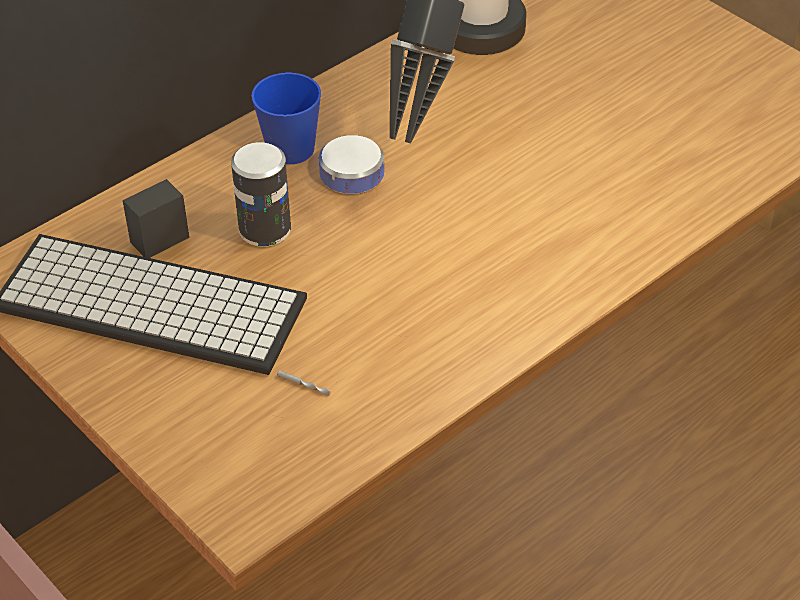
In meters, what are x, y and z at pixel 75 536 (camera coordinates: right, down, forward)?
(-0.576, 0.420, 2.816)

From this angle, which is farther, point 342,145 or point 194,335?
point 342,145

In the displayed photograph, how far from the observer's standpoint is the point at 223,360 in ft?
6.06

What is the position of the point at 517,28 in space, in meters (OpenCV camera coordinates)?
(0.167, -0.386, 2.252)

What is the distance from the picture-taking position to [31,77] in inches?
89.04

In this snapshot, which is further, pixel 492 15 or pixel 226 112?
pixel 226 112

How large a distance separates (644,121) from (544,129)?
13.8 cm

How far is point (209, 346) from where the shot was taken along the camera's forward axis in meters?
1.85

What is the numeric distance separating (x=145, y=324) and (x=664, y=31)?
2.964ft

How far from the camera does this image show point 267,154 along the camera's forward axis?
192.9 centimetres

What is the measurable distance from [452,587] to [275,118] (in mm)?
1041

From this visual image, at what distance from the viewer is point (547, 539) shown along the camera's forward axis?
2.80 meters

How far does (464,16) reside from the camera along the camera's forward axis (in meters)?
2.25

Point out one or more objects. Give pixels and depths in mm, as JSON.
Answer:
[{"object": "box", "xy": [156, 218], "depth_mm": 1947}]

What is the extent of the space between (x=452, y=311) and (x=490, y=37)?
508mm

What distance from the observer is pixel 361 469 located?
1745 mm

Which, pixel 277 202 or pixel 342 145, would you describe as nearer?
pixel 277 202

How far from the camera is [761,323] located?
10.353 feet
